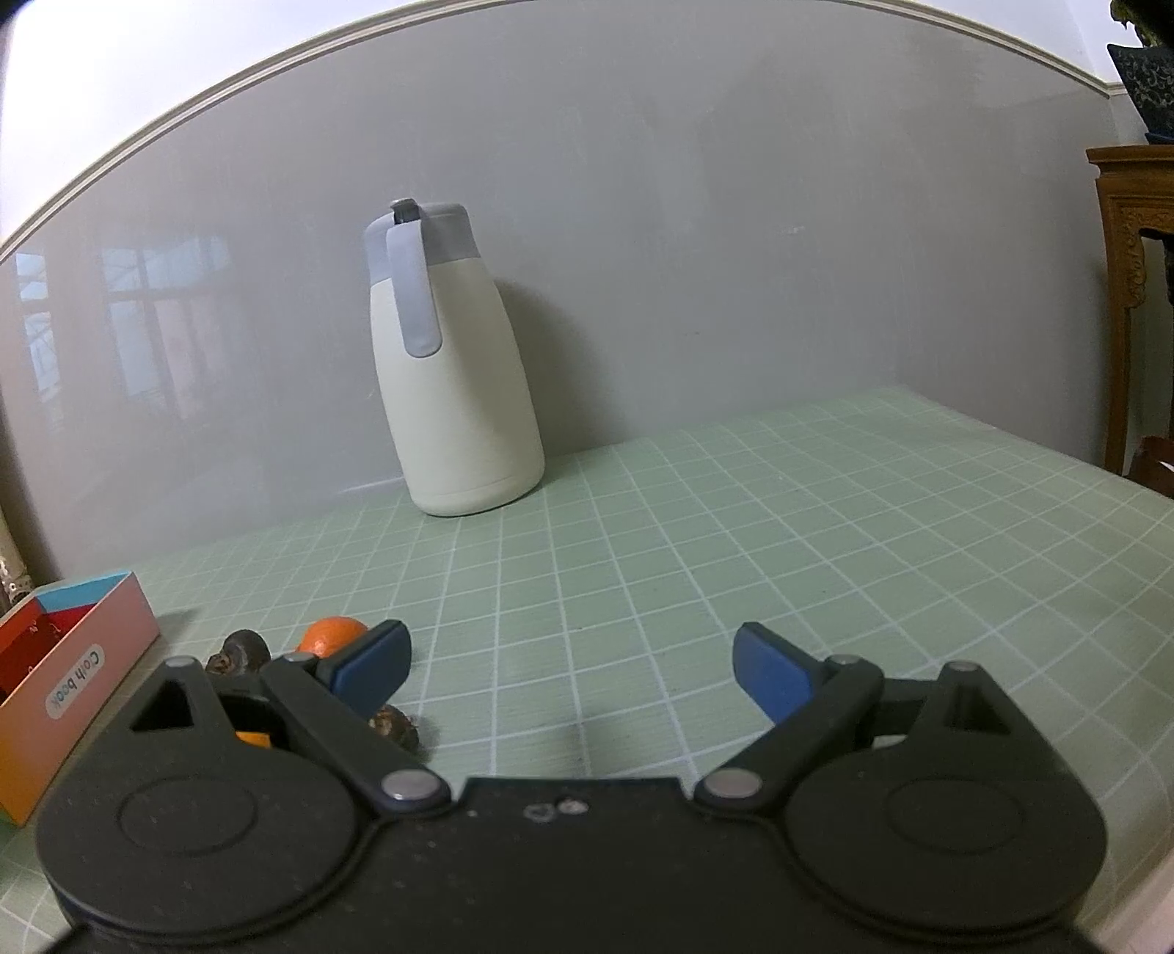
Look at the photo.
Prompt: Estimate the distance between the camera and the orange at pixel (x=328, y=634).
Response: 24.2 centimetres.

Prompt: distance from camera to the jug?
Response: 42.5 centimetres.

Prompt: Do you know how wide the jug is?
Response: 12.0 centimetres.

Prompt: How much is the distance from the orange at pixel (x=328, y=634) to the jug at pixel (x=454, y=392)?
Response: 23.9 centimetres.

